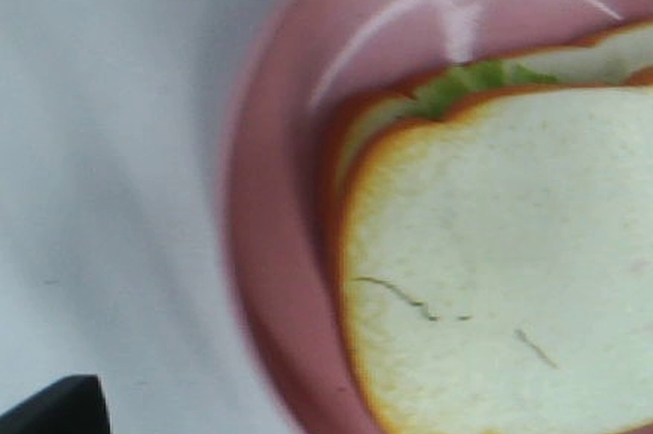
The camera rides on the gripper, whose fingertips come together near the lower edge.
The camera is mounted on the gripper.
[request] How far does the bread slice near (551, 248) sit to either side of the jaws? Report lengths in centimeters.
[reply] right by 4.5
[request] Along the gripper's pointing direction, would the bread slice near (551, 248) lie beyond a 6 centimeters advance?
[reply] Yes.
